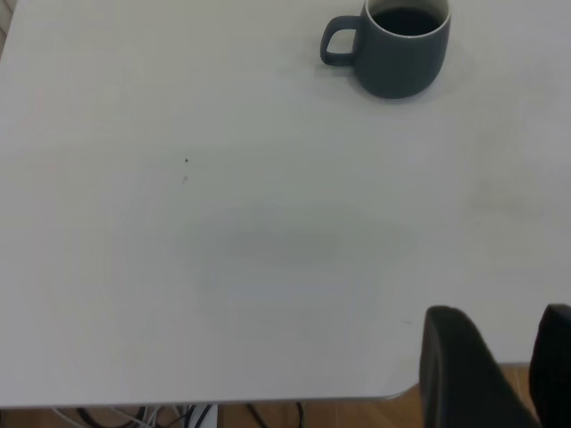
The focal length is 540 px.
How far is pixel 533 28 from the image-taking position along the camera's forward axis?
619 mm

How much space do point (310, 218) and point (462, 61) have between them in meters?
0.252

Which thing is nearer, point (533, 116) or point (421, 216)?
point (421, 216)

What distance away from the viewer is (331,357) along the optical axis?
471 millimetres

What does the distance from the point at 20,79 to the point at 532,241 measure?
55.7cm

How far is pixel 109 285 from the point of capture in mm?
504

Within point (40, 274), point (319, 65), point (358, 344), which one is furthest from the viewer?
point (319, 65)

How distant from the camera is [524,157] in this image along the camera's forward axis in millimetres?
549

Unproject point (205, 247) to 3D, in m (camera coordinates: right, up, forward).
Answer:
(-0.081, -0.026, 0.517)

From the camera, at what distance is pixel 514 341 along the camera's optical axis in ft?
1.550

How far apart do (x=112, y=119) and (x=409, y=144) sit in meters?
0.311

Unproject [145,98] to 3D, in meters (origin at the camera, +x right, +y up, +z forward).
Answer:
(-0.157, 0.132, 0.593)

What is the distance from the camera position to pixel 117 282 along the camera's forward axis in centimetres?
50.5

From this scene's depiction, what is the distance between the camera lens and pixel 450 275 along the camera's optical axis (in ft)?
1.637

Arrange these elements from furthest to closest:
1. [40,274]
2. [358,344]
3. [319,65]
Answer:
1. [319,65]
2. [40,274]
3. [358,344]

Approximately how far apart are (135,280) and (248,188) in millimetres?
139

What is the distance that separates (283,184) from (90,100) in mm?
233

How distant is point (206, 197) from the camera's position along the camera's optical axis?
1.771ft

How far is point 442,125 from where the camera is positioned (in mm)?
568

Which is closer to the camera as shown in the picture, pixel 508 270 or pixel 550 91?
pixel 508 270

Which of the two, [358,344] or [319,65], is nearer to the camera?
[358,344]

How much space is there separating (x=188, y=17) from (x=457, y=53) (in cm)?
30.8

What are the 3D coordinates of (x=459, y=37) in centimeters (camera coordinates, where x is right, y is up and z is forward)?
(18.8, 20.6, 61.7)
